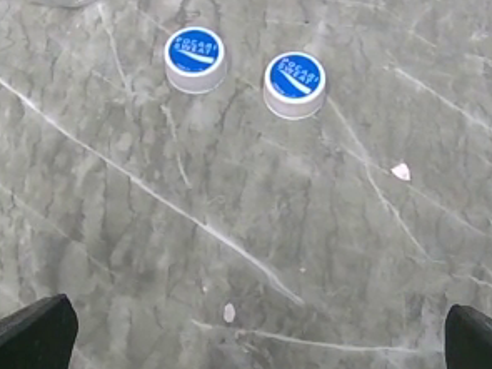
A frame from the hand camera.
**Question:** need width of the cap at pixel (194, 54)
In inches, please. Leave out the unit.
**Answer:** 1.1

